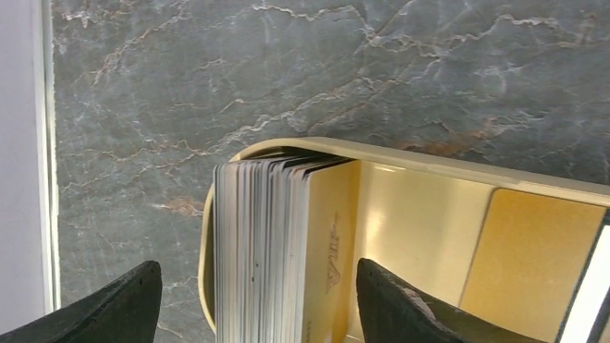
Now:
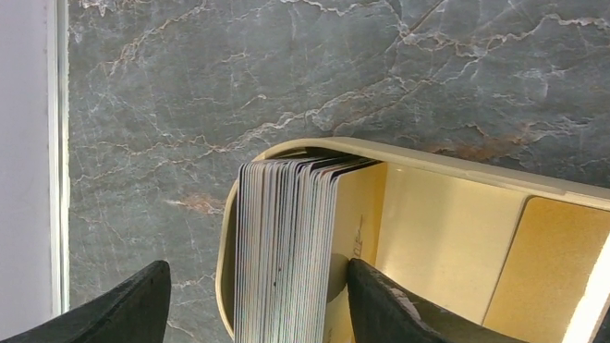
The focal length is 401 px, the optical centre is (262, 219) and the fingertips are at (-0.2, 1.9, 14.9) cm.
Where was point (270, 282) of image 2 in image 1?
[248, 278]
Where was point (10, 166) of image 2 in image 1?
[0, 176]
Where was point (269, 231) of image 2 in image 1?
[245, 228]
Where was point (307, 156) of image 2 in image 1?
[282, 156]
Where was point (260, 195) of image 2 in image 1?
[235, 194]
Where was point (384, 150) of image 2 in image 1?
[353, 148]
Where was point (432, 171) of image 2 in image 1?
[400, 167]
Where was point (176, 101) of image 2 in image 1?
[158, 107]
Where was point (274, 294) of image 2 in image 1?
[252, 290]
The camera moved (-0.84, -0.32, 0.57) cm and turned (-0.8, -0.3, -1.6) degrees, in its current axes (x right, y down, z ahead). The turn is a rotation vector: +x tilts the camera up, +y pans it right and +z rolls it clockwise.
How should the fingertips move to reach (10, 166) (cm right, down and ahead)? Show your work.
In image 1: (0, 176)
Lens distortion: small
With the camera's turn undone = (0, 176) rotated by (0.8, 0.3, 1.6) degrees = (4, 163)
Disparity in x = 4 - 10 = -6 px, too small to triangulate
Depth: about 29.6 cm
Right of the camera: about -18.8 cm
Down from the camera: about -3.9 cm
From the fingertips = (right, down, depth) - fingertips = (-18.8, -3.9, 29.6) - (-0.2, 1.9, 14.9) = (-18.6, -5.8, 14.7) cm
Is that point where the fingertips would close? no
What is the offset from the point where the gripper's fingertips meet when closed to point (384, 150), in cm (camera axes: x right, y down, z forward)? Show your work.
In image 1: (353, 148)
Lens distortion: small
With the camera's turn undone = (353, 148) rotated by (0.8, 0.3, 1.6) degrees = (357, 145)
Disparity in x = 357 - 384 = -27 px
Pixels from centre = 357 - 262 = 95 px
Depth = (focal length * move right - pixels from centre * move ahead) / disparity = (401 * (-0.84) - 95 * 0.57) / (-27) = (-336.84 - 54.15) / (-27) = -390.99 / (-27) = 14.5 cm
Right of the camera = (x - centre x) * depth / focal length = (384 - 262) * 14.5 / 401 = 4.4 cm
Down from the camera = (y - centre y) * depth / focal length = (150 - 219) * 14.5 / 401 = -2.5 cm
From the fingertips = (right, down, depth) - fingertips = (4.4, -2.5, 14.5) - (-0.2, 1.9, 14.9) = (4.6, -4.4, -0.4) cm
Is that point where the fingertips would close? no
